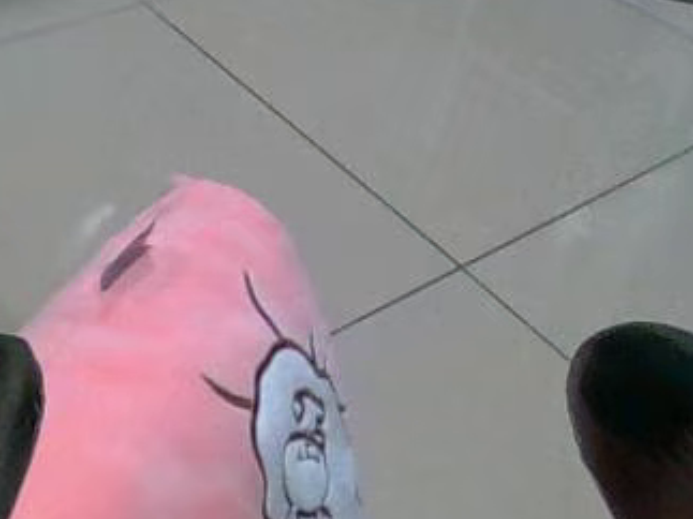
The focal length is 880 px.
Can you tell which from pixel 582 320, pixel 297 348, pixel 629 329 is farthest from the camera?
pixel 582 320

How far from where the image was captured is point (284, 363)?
0.282m

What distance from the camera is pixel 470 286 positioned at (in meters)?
0.792

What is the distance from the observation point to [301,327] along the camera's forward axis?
30.2 centimetres

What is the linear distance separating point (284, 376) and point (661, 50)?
0.979 meters

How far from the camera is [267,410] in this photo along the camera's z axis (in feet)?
0.869

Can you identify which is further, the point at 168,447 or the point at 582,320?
the point at 582,320

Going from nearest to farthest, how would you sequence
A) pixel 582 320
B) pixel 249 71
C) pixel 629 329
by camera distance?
pixel 629 329
pixel 582 320
pixel 249 71

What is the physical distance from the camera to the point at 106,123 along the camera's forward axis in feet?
2.931

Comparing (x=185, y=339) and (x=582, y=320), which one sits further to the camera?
(x=582, y=320)

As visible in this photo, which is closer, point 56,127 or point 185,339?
point 185,339

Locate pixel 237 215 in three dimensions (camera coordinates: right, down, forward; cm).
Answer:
(-4.0, -1.5, 31.6)

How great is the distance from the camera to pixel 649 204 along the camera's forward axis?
0.905 m

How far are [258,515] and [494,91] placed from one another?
0.832 metres

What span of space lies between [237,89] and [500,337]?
1.360 feet

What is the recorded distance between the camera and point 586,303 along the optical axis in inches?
31.25

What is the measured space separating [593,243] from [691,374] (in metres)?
0.791

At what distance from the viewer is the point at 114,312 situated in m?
0.261

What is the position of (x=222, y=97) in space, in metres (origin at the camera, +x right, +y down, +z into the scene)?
(-0.135, -0.174, 0.948)

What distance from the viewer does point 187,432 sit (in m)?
0.237

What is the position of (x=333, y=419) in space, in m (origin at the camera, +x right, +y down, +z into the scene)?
(-0.005, 0.057, 0.308)

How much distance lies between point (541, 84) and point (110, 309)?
0.856 m

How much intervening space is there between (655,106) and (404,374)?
1.681 feet
